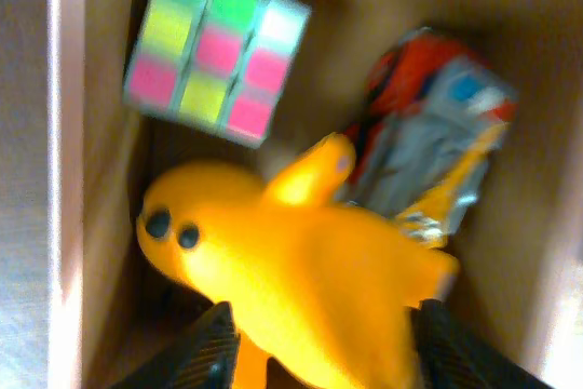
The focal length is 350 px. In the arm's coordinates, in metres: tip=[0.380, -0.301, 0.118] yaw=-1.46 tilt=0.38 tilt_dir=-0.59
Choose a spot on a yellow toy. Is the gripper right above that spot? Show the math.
Yellow toy: pixel (319, 271)
Going straight down, the gripper lands at: (308, 280)
Error right in the picture ≈ 0.004 m
Error up in the picture ≈ 0.002 m
Picture right, in the arm's axes = (cos(yaw), sin(yaw)) = (cos(-1.46), sin(-1.46)) = (0.111, -0.994)
Picture up, in the arm's axes = (-sin(yaw), cos(yaw)) = (0.994, 0.111)
Move = error right × picture right + error up × picture up = 0.004 × (0.111, -0.994) + 0.002 × (0.994, 0.111) = (0.002, -0.004) m
Target = tip + move = (0.380, -0.301) + (0.002, -0.004) = (0.382, -0.305) m
Distance to move = √(0.002² + (-0.004)²) = 0.004 m
Lined up (within 0.02 m)? 0.004 < 0.02, so yes
